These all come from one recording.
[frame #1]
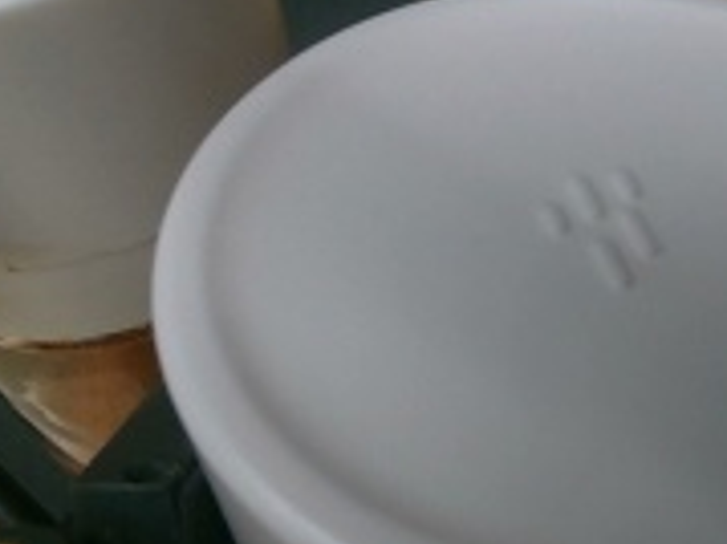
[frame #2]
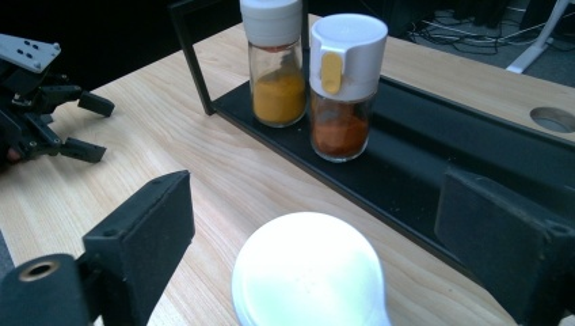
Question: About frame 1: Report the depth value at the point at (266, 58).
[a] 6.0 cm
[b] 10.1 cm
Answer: [b] 10.1 cm

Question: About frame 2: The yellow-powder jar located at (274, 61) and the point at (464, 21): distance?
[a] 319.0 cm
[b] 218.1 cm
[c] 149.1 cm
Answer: [b] 218.1 cm

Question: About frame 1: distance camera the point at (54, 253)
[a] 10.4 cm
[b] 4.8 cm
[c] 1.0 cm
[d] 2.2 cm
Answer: [a] 10.4 cm

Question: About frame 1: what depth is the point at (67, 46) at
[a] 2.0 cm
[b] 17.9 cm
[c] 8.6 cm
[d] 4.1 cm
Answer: [c] 8.6 cm

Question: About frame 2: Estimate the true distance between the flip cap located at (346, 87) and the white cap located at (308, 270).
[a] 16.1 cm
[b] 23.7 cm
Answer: [a] 16.1 cm

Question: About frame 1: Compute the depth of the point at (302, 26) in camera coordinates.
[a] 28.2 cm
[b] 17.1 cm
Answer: [a] 28.2 cm

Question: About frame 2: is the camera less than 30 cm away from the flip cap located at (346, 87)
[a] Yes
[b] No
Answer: [a] Yes

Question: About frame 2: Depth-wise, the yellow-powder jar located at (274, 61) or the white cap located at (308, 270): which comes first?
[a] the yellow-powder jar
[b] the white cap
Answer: [b] the white cap

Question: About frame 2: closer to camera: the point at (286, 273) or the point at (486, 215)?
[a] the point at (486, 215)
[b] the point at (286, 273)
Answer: [a] the point at (486, 215)

